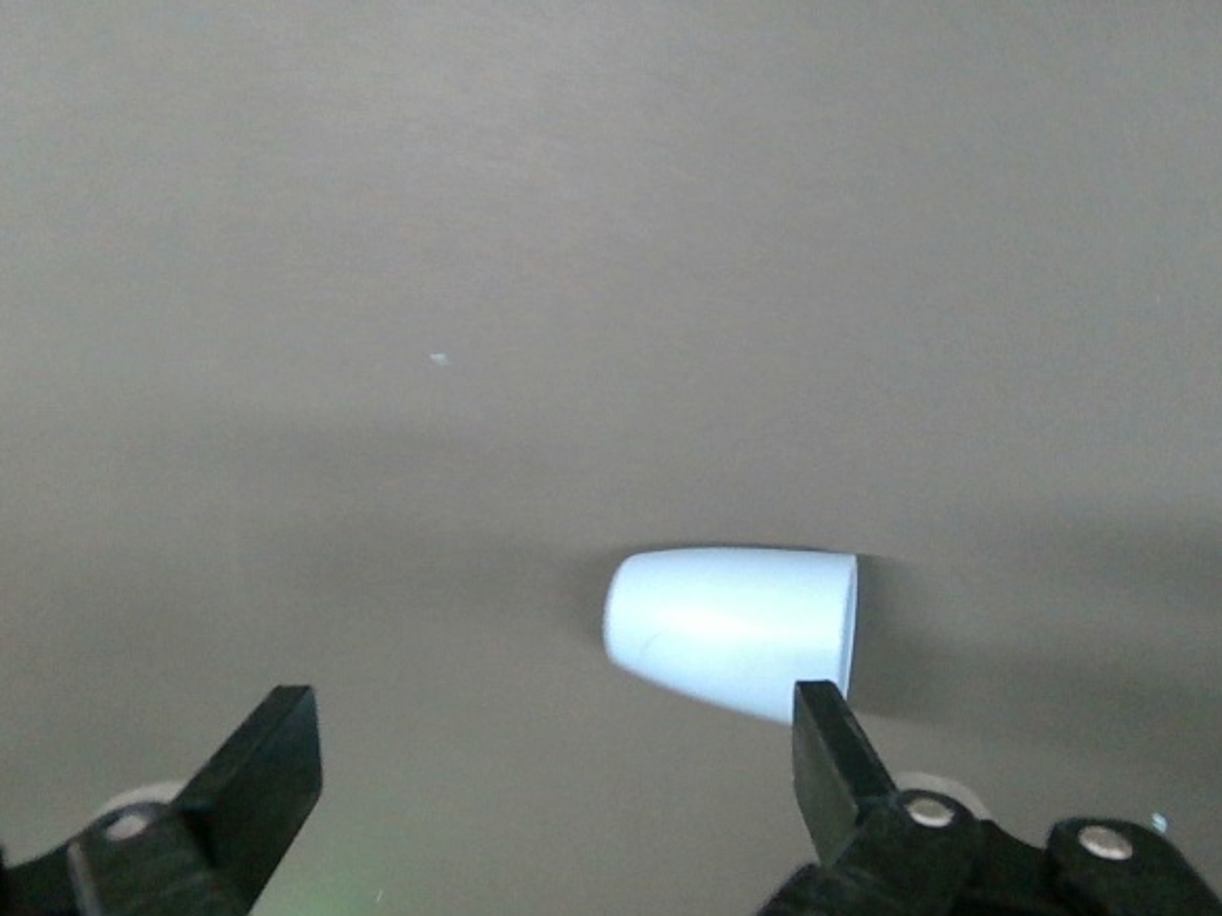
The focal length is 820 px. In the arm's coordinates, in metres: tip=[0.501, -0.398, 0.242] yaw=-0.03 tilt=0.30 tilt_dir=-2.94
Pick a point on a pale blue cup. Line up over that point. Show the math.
Pale blue cup: at (732, 631)
Going straight down, the gripper lands at: (735, 475)
Gap right in the image ≈ 0.009 m
Gap up in the image ≈ -0.053 m
Image right, in the arm's axes = (cos(yaw), sin(yaw)) = (cos(-0.03), sin(-0.03)) = (1.000, -0.030)
Image up, in the arm's axes = (-sin(yaw), cos(yaw)) = (0.030, 1.000)
Move = gap right × image right + gap up × image up = 0.009 × (1.000, -0.030) + (-0.053) × (0.030, 1.000) = (0.007, -0.053) m
New position = tip + move = (0.501, -0.398) + (0.007, -0.053) = (0.508, -0.451) m
Distance to move = √(0.007² + (-0.053)²) = 0.053 m
Lined up before moving (within 0.02 m)? 0.053 ≥ 0.02, so no
